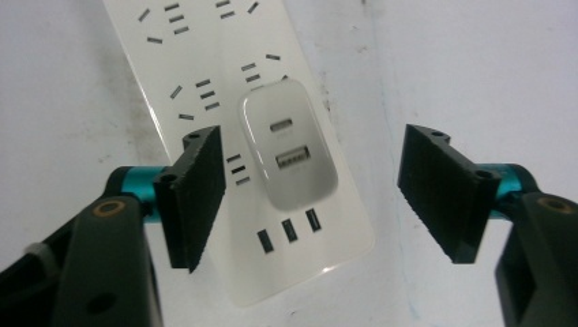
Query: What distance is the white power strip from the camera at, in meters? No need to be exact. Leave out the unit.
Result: 0.15
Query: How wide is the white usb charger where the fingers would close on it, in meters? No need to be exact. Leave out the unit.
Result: 0.04
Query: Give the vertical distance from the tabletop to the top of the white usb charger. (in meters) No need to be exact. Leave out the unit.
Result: 0.03
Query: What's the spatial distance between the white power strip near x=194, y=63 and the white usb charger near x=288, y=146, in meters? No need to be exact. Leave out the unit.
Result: 0.06
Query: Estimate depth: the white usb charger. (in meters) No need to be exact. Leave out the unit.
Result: 0.16
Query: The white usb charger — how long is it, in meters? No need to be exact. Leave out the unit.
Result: 0.07
